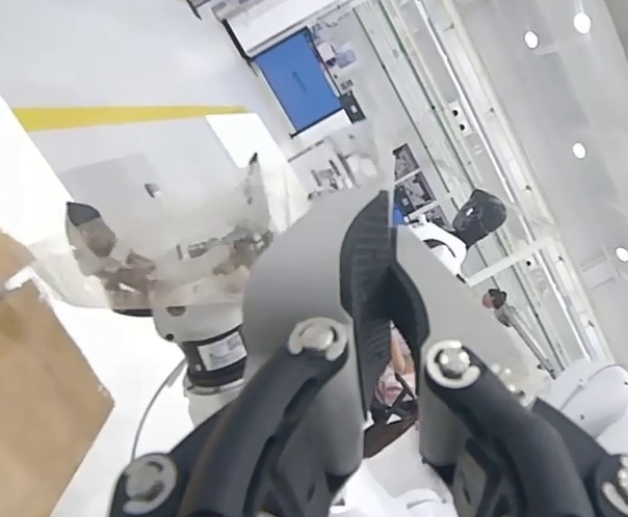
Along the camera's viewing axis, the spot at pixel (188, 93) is 409 cm out.
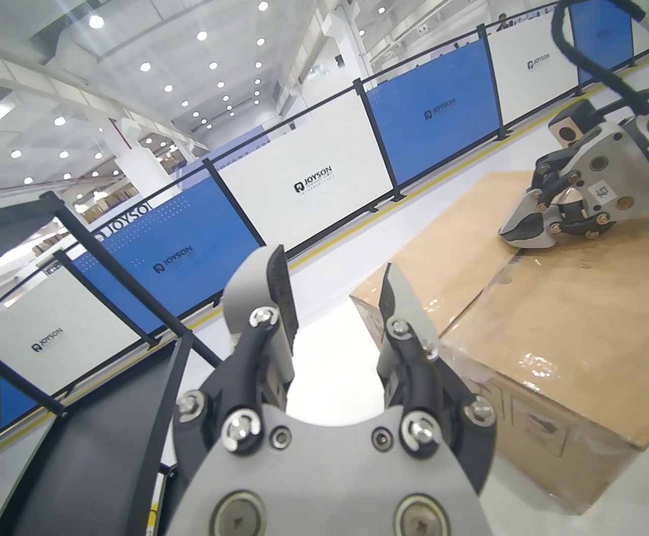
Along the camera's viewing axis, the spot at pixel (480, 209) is 30 cm out.
